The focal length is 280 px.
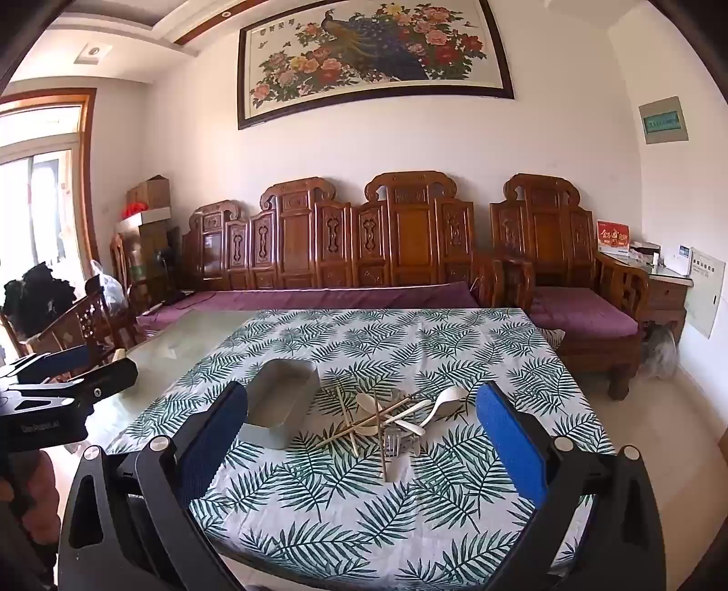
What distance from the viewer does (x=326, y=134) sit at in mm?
1478

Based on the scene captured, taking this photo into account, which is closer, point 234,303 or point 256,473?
point 256,473

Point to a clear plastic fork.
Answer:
[393, 443]

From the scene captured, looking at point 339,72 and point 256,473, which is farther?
point 339,72

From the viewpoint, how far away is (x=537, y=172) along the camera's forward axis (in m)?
1.275

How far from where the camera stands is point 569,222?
4.129 ft

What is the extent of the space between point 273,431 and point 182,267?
2.042 m

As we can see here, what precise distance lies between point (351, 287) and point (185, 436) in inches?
59.44

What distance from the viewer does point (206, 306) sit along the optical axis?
1507 millimetres

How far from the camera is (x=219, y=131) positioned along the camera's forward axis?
1.573 meters

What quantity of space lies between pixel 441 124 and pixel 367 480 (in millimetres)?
1687

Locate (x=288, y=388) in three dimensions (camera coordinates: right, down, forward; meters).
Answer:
(-0.161, 0.176, 0.577)

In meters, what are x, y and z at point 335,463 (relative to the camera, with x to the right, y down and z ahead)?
(-0.042, 0.243, 0.386)

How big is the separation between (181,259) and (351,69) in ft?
6.113

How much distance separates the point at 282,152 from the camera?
156.6 cm

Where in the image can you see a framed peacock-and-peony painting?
(373, 49)

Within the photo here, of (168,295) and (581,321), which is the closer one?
(581,321)

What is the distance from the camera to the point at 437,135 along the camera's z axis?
4.440 ft

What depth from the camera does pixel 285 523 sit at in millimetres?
282
